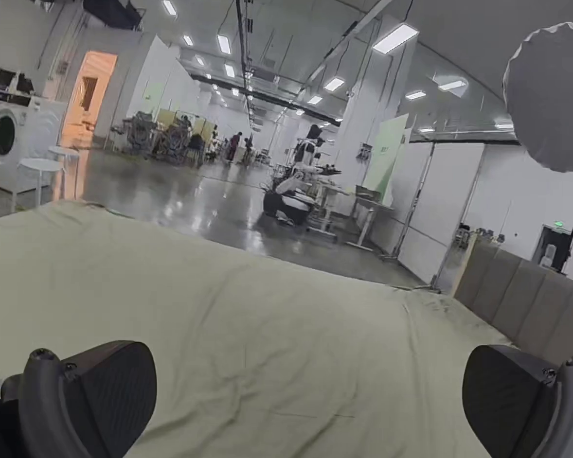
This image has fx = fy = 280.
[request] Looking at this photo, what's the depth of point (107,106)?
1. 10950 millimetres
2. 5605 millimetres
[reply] 2.
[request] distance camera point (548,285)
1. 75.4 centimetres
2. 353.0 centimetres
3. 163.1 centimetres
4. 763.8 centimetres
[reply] 1.
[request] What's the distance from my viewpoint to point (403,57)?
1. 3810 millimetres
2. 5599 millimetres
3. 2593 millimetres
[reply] 2.
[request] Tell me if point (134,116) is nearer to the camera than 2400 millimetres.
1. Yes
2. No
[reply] 2.
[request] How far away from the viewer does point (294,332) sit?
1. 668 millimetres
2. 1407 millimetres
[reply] 1.
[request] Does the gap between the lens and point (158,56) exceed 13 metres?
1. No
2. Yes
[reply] 1.
